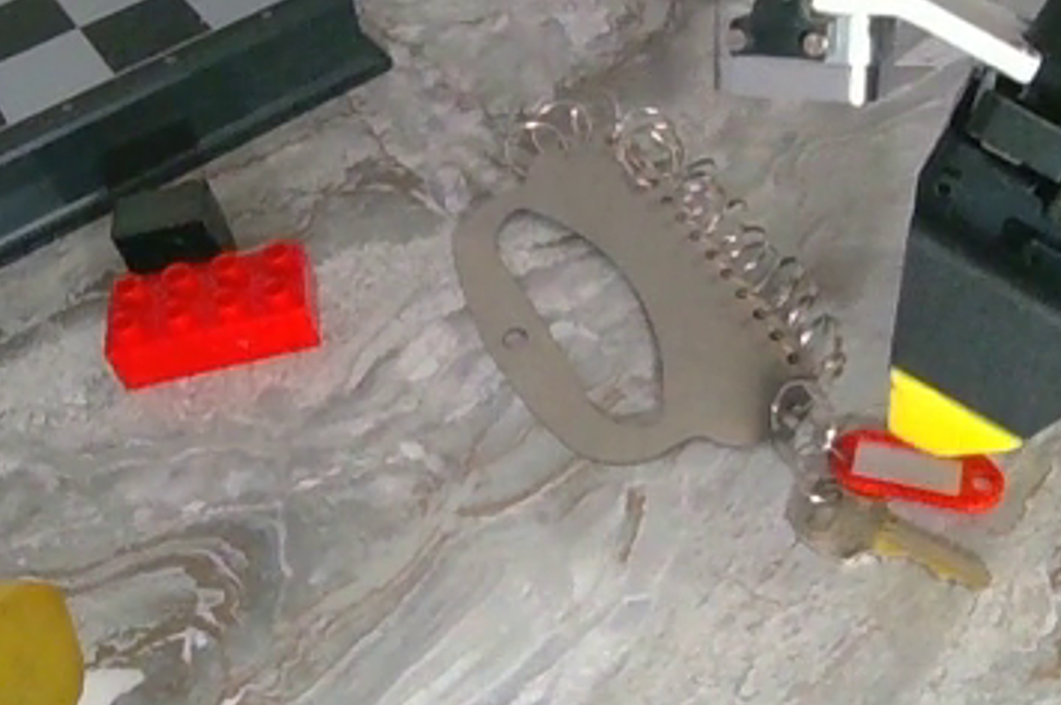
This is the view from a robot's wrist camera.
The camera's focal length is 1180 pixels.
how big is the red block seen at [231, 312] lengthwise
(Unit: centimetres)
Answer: 6.3 cm.
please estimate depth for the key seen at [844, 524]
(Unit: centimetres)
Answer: 32.3 cm.
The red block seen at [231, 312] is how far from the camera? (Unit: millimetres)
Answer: 370 mm.
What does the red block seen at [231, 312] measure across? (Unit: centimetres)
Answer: 3.4 cm.
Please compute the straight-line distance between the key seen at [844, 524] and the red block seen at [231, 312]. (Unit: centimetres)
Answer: 19.9 cm.
